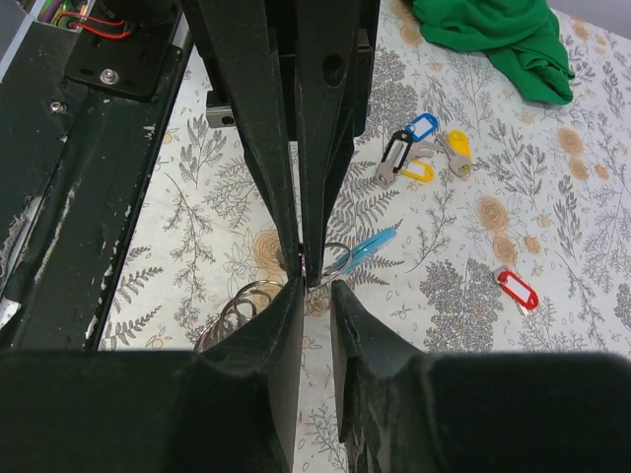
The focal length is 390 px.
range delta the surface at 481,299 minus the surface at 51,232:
0.085 m
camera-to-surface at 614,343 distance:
0.397 m
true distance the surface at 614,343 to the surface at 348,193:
0.320 m
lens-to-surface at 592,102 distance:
0.523 m
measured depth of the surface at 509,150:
0.447 m
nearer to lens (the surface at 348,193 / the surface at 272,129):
the surface at 272,129
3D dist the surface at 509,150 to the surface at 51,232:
0.462 m
